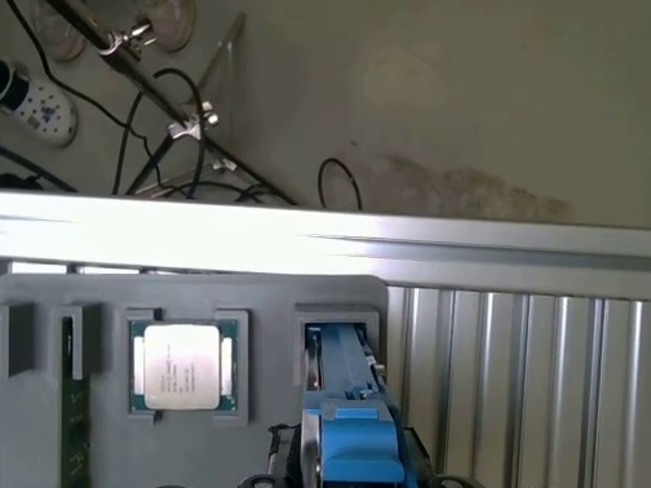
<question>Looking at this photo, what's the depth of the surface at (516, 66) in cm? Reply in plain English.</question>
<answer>That's 115.4 centimetres.</answer>
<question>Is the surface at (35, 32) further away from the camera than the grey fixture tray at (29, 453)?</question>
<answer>Yes.</answer>
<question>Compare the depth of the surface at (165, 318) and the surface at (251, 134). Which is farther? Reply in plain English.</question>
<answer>The farther one is the surface at (251, 134).</answer>
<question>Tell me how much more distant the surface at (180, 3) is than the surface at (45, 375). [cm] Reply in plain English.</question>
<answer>88.0 centimetres farther.</answer>
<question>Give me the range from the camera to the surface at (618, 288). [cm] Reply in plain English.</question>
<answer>I'd say 27.6 centimetres.</answer>
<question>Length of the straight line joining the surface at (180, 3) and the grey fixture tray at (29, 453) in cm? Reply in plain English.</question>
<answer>Looks like 111.1 centimetres.</answer>
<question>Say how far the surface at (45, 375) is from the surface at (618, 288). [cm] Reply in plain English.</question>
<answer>My estimate is 30.5 centimetres.</answer>
